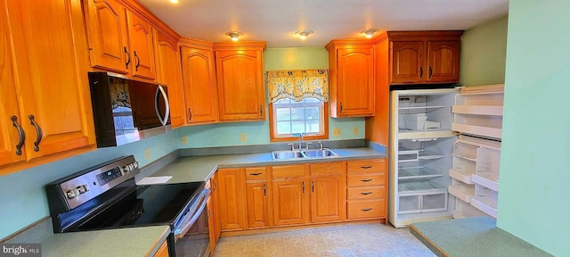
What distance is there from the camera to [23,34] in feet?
2.79

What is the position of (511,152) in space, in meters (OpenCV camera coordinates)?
(0.98, 0.10, 1.01)

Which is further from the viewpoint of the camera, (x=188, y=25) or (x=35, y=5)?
(x=188, y=25)

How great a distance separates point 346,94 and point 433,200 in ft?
5.70

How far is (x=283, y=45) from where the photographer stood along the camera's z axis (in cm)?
296

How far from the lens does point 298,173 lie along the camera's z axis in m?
2.73

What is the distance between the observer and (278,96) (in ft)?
10.2

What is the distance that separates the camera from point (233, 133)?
3.18m

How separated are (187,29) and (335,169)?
7.14 feet

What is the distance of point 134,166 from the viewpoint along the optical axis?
190 centimetres

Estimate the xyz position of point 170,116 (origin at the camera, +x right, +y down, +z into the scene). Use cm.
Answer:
(-102, -11, 209)

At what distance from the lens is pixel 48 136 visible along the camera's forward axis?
92 cm

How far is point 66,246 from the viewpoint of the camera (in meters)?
1.13

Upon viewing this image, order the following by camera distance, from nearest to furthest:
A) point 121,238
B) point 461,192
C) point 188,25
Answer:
1. point 121,238
2. point 188,25
3. point 461,192

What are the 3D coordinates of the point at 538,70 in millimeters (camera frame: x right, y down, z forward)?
(991, -228, 913)

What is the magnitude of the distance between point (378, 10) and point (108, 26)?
1.94 meters

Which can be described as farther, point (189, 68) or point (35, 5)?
point (189, 68)

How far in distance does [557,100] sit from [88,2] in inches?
82.7

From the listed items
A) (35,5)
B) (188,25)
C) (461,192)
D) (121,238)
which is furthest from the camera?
(461,192)

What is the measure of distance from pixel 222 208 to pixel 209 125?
110 centimetres

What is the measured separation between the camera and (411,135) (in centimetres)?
268

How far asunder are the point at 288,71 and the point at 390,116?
1375 millimetres

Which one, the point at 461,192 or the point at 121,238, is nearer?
the point at 121,238
